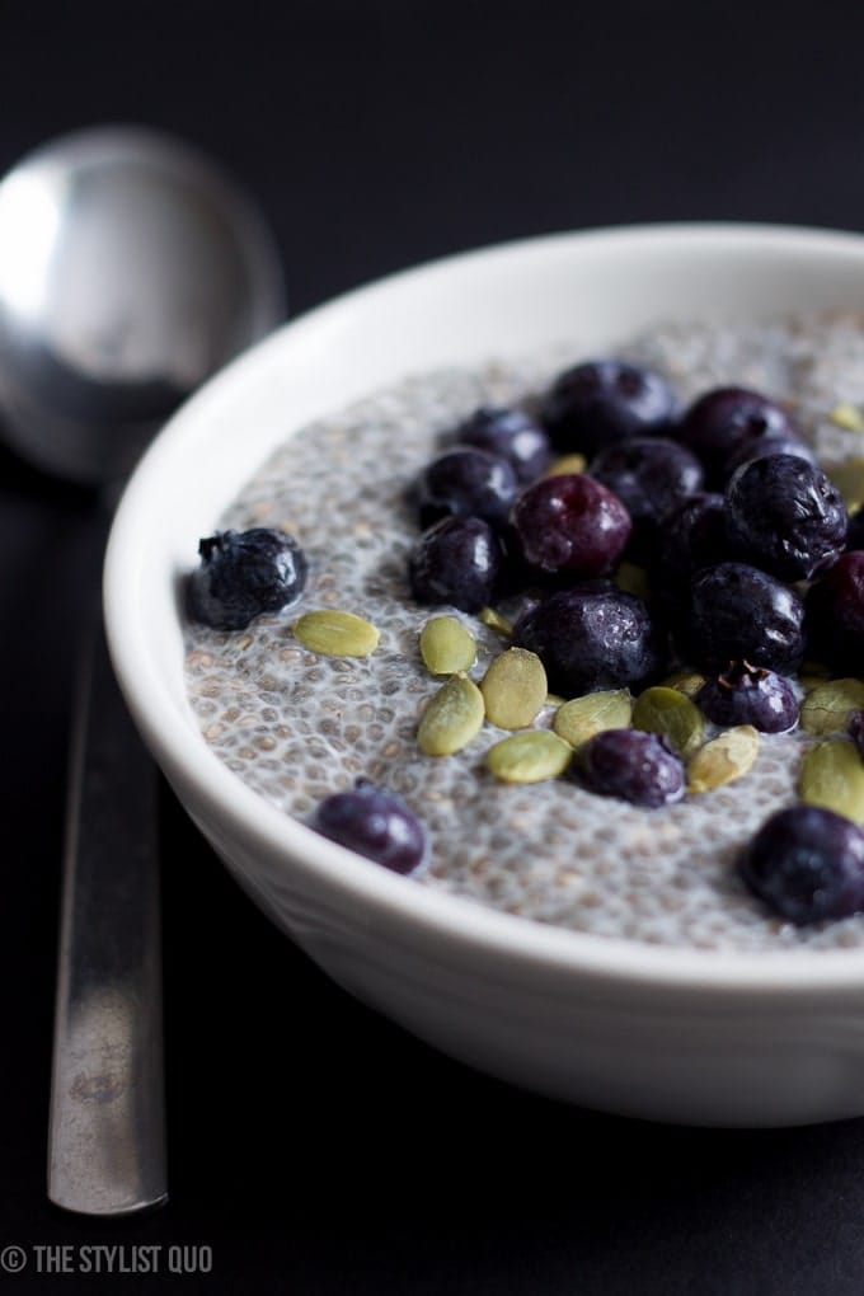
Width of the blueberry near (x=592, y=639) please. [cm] About 1.7 cm
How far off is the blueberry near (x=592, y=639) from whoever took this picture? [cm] About 26.5 cm
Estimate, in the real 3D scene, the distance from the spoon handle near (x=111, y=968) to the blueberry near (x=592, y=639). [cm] About 6.6 cm
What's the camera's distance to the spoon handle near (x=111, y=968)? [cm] About 26.9 cm
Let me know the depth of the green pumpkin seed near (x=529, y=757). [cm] About 25.1 cm
